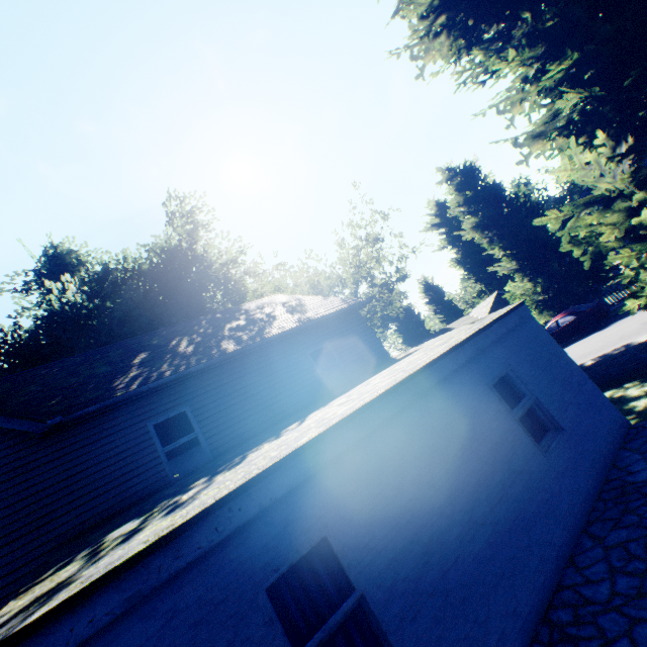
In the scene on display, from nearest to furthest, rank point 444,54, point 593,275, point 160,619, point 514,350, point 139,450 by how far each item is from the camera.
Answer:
point 160,619, point 514,350, point 139,450, point 444,54, point 593,275

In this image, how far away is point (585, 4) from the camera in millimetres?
6637

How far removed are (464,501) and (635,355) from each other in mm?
8510

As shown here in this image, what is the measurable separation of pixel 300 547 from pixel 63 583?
7.80ft

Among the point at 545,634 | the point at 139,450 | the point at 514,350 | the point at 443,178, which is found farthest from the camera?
the point at 443,178

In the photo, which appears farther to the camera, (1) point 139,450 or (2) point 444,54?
(2) point 444,54

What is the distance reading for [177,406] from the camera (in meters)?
8.61

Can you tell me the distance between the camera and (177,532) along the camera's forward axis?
3.22 metres

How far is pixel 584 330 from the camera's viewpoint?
62.6ft

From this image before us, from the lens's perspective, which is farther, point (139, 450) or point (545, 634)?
point (139, 450)

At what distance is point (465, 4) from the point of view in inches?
316

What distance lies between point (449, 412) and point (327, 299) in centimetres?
958

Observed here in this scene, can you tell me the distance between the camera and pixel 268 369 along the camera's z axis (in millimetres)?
10156

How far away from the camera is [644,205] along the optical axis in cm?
682

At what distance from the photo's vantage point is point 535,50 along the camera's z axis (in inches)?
272

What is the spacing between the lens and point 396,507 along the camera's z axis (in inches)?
168

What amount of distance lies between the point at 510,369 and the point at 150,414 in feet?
28.0

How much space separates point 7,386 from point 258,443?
987 cm

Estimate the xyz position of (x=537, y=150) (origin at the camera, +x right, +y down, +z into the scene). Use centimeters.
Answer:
(536, -435, 811)

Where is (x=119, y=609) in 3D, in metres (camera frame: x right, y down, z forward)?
(-1.79, 2.51, 2.84)

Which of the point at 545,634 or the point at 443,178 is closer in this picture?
the point at 545,634

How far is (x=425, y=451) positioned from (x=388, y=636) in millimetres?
2170

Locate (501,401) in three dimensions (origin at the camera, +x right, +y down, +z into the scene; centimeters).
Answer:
(332, 146, 603)
